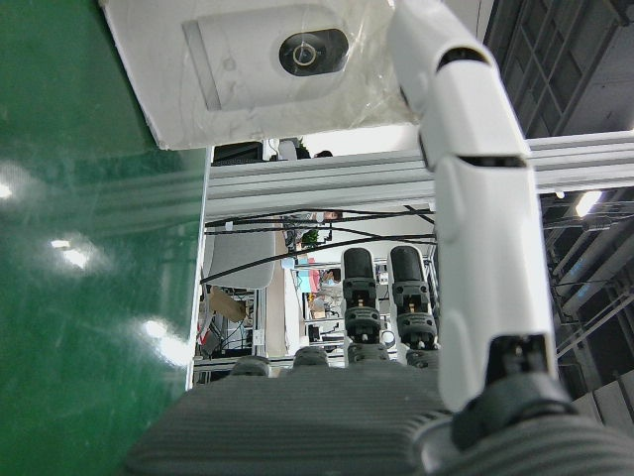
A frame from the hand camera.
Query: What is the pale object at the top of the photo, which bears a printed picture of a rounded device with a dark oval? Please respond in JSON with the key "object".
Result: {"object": "box"}
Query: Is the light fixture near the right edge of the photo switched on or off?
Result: The light fixture is switched on.
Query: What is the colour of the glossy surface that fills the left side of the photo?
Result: The glossy surface is green.
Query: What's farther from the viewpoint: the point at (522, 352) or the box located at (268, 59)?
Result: The box located at (268, 59).
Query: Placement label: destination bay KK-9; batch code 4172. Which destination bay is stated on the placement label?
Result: The stated destination bay is KK-9.
